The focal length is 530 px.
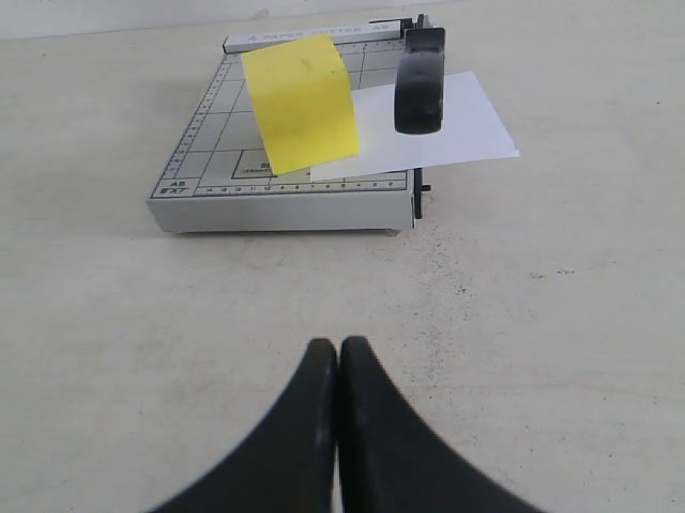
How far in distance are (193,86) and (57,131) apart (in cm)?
13.6

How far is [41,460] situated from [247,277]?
0.146 m

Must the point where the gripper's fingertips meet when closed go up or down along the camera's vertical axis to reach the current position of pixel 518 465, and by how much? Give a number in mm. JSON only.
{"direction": "down", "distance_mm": 73}

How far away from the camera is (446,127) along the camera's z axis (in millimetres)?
360

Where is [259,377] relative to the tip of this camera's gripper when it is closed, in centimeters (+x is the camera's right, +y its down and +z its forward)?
(-4.4, 4.7, 16.9)

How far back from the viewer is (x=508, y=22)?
21.11 inches

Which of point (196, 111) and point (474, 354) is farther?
point (196, 111)

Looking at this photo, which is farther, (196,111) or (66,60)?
(66,60)

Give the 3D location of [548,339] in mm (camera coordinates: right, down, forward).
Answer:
(110, 56, 281)

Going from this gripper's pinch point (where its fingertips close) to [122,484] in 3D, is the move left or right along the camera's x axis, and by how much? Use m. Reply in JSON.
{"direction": "left", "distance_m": 0.105}

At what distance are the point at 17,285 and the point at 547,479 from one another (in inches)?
13.73

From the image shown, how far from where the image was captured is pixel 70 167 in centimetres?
46.4

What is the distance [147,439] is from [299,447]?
9.18 inches

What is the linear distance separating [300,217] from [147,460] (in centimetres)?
16.3

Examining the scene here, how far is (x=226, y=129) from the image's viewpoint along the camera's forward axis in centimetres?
40.1

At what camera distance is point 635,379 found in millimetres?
259

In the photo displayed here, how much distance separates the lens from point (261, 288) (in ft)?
1.097

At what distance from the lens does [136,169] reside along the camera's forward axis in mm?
447

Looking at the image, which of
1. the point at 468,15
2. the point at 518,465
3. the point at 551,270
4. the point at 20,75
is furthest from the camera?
the point at 20,75

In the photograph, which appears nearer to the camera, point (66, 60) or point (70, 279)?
point (70, 279)

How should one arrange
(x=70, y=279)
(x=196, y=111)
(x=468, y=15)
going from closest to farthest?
(x=70, y=279)
(x=196, y=111)
(x=468, y=15)

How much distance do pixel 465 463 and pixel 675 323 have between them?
0.262m

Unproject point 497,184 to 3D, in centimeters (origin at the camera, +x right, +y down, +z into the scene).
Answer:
(11.0, -3.5, 37.1)

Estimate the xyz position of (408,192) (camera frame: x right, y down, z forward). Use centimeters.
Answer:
(4.1, -2.5, 32.0)

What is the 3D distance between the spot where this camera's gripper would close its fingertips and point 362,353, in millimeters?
16

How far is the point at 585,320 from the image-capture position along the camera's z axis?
28.6cm

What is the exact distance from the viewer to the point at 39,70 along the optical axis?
2.026 ft
